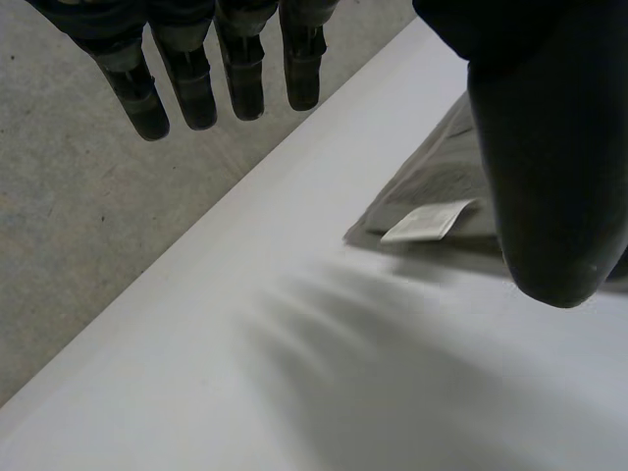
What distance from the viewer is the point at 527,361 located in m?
0.158

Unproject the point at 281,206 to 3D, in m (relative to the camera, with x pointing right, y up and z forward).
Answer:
(-0.040, 0.038, 0.453)

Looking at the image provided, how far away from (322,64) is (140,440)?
67.7 cm

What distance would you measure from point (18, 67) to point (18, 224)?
20.5 centimetres

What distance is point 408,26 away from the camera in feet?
2.673

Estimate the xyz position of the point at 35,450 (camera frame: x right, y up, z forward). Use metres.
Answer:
(-0.255, -0.194, 0.349)

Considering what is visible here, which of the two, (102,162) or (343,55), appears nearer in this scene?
(102,162)

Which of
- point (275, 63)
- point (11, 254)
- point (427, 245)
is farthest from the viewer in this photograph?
point (275, 63)

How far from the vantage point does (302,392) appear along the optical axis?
0.705ft

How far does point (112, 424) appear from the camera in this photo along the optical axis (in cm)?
30.1

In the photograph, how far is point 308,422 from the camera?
19.7cm

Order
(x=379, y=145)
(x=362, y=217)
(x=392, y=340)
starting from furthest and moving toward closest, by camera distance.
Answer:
(x=379, y=145) > (x=362, y=217) > (x=392, y=340)

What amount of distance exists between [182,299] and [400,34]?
2.291 ft

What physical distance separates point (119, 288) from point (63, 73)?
316 millimetres

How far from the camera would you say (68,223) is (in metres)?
0.548

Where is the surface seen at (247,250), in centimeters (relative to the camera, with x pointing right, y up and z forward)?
(-7.2, -1.3, 41.1)

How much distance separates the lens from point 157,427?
0.267 metres

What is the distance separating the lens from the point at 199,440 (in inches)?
9.19

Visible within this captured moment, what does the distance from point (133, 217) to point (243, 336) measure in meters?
0.393

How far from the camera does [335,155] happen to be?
479 millimetres

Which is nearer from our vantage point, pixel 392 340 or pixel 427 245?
pixel 392 340

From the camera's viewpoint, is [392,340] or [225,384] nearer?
[392,340]

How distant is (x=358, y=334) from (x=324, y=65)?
63.9 centimetres
